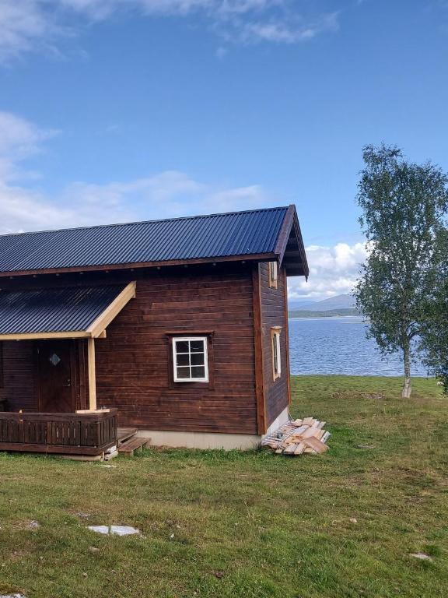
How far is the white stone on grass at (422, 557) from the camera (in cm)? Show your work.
Endpoints: (409, 554), (432, 559)
Actual size ≈ 28.5 cm
Size in the image = √((432 - 409)² + (559 - 554)²) = 24 px
Focal length ≈ 510 px
Depth = focal length × actual size / size in the image = 510 × 28.5 / 24 = 605.6 cm
